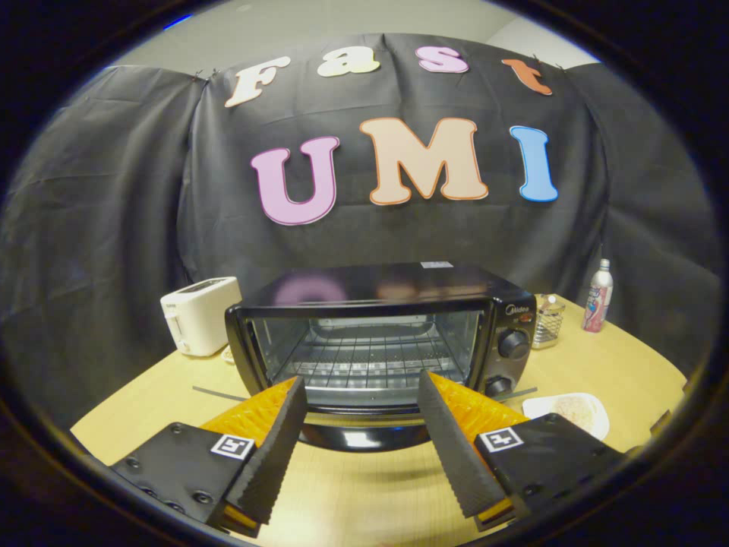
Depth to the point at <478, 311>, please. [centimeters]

22.8 cm

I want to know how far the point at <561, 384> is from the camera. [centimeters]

27.4 cm

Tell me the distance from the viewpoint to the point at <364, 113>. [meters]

0.630 m

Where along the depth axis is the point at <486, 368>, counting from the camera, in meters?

0.233 m

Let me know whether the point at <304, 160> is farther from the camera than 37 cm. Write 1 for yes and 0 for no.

1

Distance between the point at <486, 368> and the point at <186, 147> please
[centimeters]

124.0 cm

